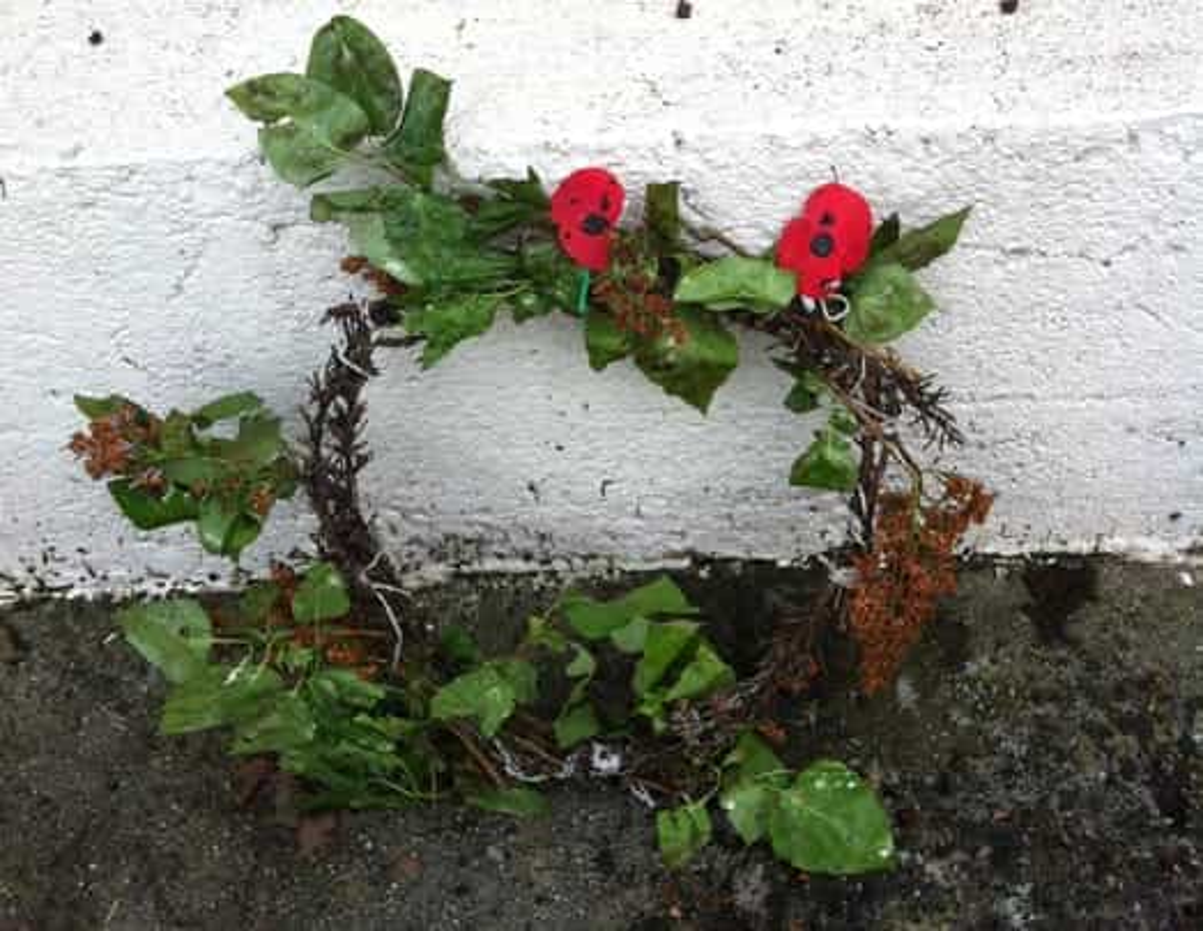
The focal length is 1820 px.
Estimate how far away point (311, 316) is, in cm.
84.0
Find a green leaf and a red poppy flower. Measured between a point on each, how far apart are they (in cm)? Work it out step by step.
Green leaf: pixel (624, 608), depth ≈ 84.0 cm
Red poppy flower: pixel (826, 240), depth ≈ 76.3 cm
Gap in the image plane ≈ 18.1 cm
Depth gap = 84.0 − 76.3 = 7.7 cm
Straight-line distance = √(gap in the image plane² + depth gap²) = √(18.1² + 7.7²) = 19.7 cm
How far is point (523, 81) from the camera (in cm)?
76.8
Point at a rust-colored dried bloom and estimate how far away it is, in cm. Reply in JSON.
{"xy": [909, 573], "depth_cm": 82.5}
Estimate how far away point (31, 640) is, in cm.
100.3
